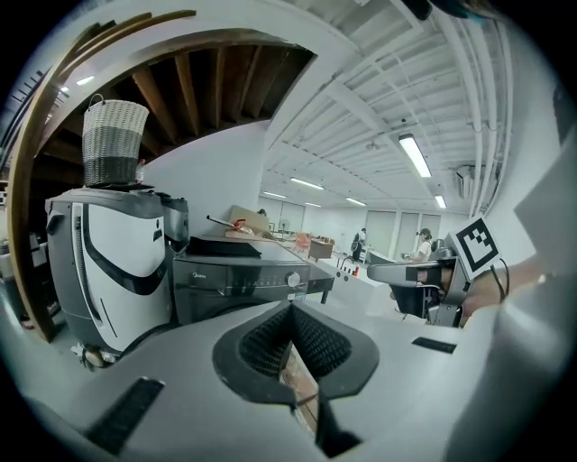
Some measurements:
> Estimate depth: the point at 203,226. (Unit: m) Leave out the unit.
1.618
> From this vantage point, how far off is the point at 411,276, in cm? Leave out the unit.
13.9
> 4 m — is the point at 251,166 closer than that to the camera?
yes
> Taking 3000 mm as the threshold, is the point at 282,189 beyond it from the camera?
yes
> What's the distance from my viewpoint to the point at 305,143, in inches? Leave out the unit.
94.9
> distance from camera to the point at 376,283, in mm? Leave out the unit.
2045
